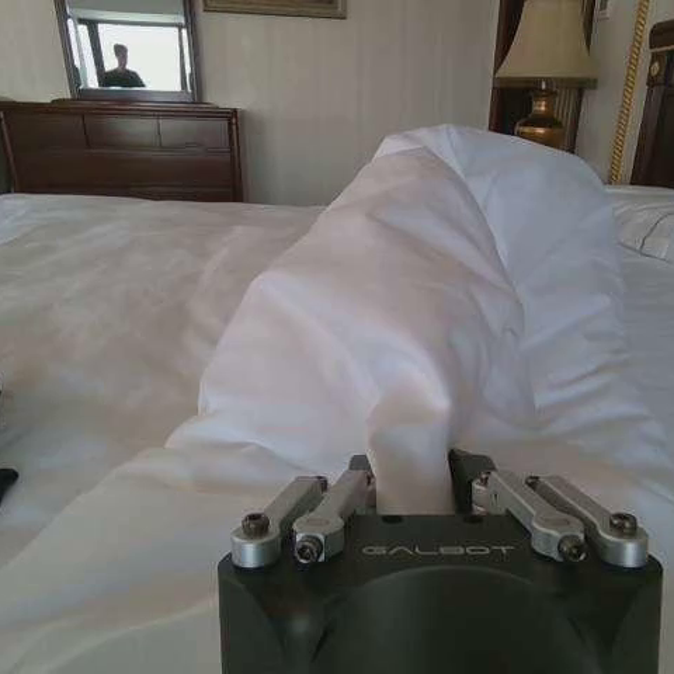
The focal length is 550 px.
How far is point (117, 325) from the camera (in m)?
0.687
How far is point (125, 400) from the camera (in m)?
0.530
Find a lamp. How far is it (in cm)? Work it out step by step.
Pixel: (549, 55)
Edge pixels: (510, 52), (588, 84)
Apparent span = sqrt((588 - 510)**2 + (84 - 52)**2) = 84 px
Real span ~ 34.1 cm
Depth = focal length * real span / apparent span = 550 * 34.1 / 84 = 223.3 cm
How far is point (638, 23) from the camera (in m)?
2.019
